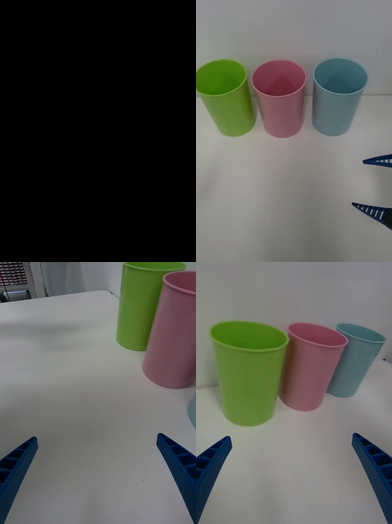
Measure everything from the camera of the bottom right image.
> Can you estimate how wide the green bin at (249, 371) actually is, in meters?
0.144m
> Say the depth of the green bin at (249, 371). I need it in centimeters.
31.9cm
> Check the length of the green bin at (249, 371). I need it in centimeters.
26.2cm
